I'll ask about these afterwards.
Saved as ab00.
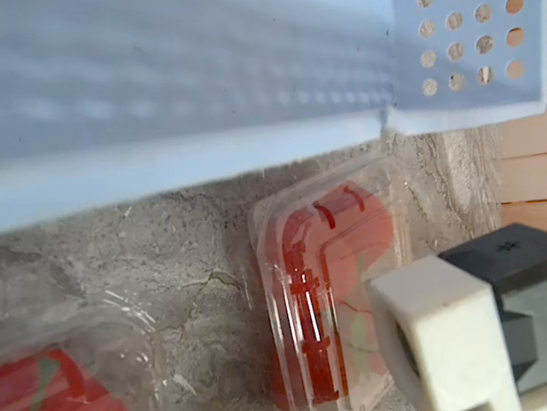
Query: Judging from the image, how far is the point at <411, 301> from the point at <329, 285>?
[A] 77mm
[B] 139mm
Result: A
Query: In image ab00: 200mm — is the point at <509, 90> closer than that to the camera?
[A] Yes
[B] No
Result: B
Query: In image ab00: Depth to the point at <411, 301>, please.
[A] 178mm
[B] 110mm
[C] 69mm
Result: B
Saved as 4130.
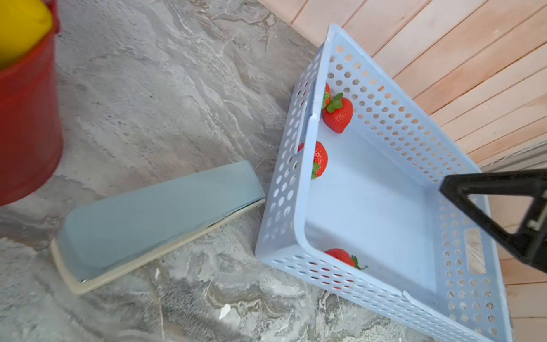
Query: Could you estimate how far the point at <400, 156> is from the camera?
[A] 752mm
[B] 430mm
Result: B
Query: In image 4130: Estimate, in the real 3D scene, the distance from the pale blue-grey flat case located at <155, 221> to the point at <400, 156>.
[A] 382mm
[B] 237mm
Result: A
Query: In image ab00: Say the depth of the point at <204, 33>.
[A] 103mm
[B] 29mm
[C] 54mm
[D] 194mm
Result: D
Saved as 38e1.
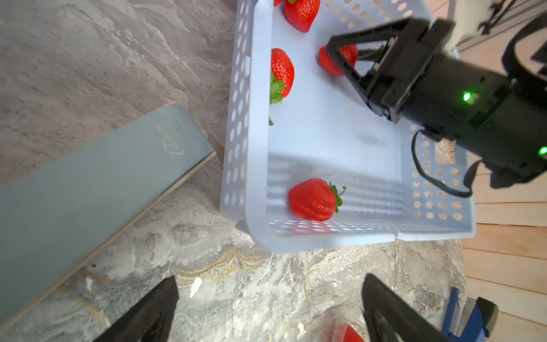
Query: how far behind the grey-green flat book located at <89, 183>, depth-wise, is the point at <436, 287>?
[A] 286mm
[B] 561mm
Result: A
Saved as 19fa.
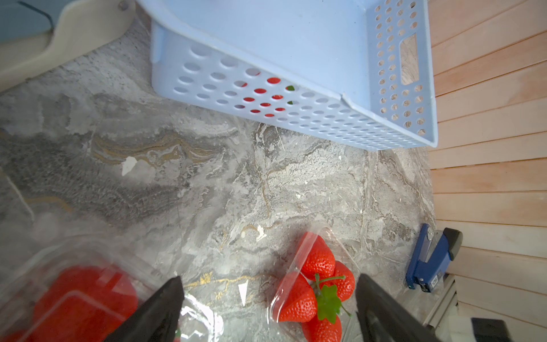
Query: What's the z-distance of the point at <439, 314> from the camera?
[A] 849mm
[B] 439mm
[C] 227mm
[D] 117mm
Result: B
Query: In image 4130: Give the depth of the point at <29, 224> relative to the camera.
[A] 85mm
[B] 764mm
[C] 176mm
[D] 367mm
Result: C
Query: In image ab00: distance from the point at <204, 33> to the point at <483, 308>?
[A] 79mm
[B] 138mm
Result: B
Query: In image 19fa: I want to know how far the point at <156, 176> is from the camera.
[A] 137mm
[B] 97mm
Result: A
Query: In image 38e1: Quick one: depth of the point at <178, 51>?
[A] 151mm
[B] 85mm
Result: A
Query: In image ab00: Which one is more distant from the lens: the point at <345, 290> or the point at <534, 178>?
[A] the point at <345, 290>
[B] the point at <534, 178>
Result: B
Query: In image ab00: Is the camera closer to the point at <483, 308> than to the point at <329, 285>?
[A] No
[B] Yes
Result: B
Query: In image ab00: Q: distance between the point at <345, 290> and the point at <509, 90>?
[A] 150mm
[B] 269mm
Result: A
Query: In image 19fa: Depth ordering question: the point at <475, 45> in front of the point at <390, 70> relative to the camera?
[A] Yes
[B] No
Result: B
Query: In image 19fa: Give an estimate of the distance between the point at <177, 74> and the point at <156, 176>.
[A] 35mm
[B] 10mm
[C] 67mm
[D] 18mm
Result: C
